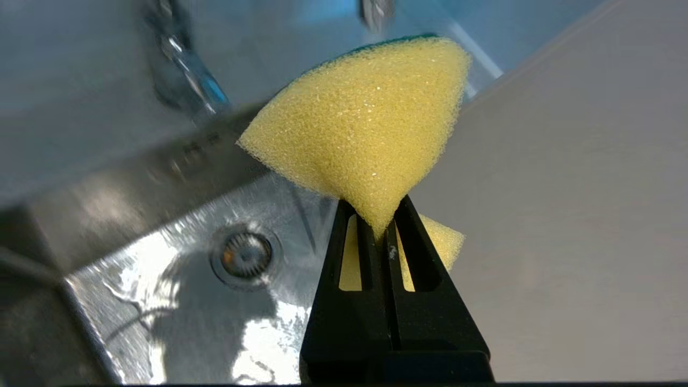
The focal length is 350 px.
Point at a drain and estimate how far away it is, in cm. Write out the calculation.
Location: (247, 248)
Edges: (210, 256), (281, 256)
Size in pixels = 281 − 210 = 71 px
Actual size ≈ 10.6 cm
Depth = focal length × actual size ÷ size in pixels = 350 × 10.6 ÷ 71 = 52.3 cm
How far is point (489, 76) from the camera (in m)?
0.484
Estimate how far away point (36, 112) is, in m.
0.352
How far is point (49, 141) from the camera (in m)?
0.344
